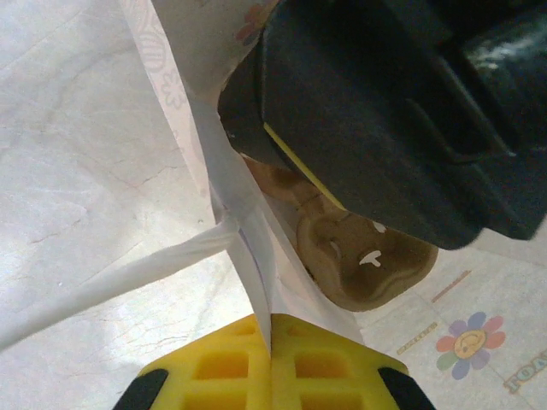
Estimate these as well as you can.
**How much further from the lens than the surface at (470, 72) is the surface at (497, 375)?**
about 291 millimetres

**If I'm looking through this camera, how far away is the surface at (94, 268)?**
about 306 millimetres

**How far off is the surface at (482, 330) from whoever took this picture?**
about 338 millimetres

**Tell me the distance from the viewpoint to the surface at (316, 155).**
about 83 millimetres

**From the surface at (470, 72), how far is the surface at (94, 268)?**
about 330 millimetres

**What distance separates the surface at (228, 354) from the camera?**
about 72 millimetres

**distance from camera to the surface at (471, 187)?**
about 61 millimetres

